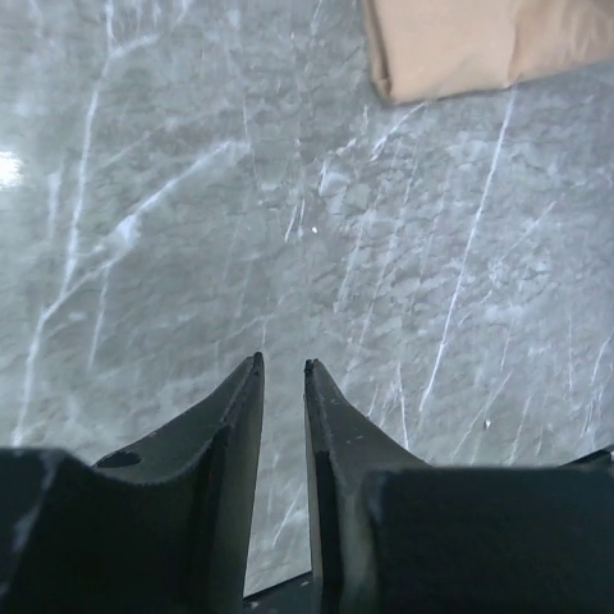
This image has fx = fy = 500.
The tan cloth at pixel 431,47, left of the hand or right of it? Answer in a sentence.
The tan cloth at pixel 431,47 lies to the gripper's right.
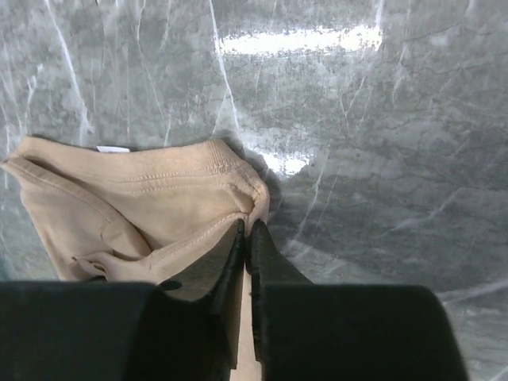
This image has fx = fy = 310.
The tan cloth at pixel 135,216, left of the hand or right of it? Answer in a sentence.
The tan cloth at pixel 135,216 lies to the gripper's left.
